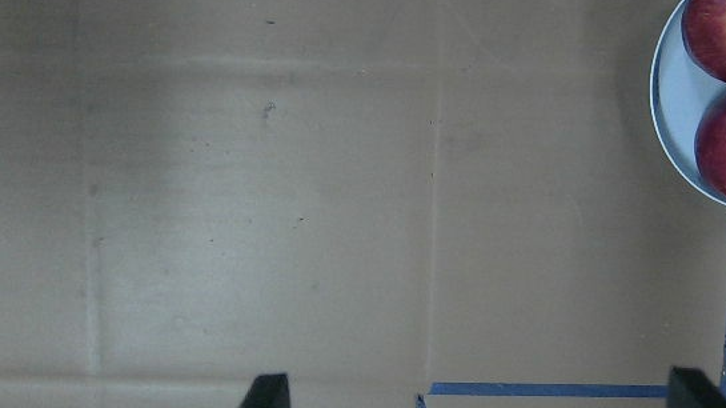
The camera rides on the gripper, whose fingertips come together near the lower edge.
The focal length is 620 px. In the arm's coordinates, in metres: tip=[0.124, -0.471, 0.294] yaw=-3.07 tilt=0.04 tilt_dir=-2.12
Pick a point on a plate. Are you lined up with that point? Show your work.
Plate: pixel (685, 90)
Going straight down, the gripper lands at: (438, 217)
Offset right in the picture ~ 0.178 m
Offset up in the picture ~ 0.091 m
Picture right, in the arm's axes = (cos(yaw), sin(yaw)) = (cos(-3.07), sin(-3.07)) = (-0.997, -0.072)
Picture up, in the arm's axes = (-sin(yaw), cos(yaw)) = (0.072, -0.997)
Move = offset right * picture right + offset up * picture up = 0.178 * (-0.997, -0.072) + 0.091 * (0.072, -0.997) = (-0.171, -0.104) m
New position = tip + move = (0.124, -0.471) + (-0.171, -0.104) = (-0.047, -0.575) m
Distance to move = sqrt((-0.171)**2 + (-0.104)**2) = 0.200 m
Lined up (within 0.02 m)? 0.200 >= 0.02, so no
